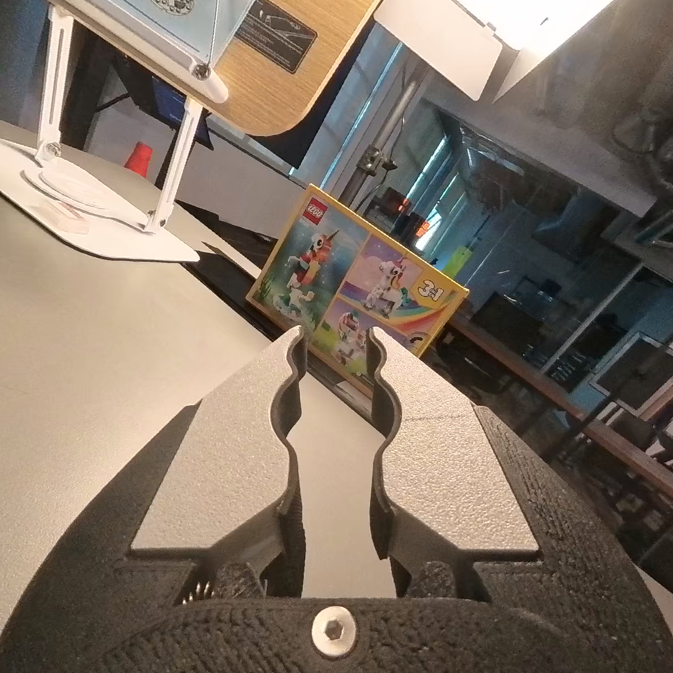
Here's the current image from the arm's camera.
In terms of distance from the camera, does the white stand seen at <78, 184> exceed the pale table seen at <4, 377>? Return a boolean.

true

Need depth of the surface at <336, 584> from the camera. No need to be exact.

about 176 millimeters

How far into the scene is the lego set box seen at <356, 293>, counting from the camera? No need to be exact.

about 390 millimeters

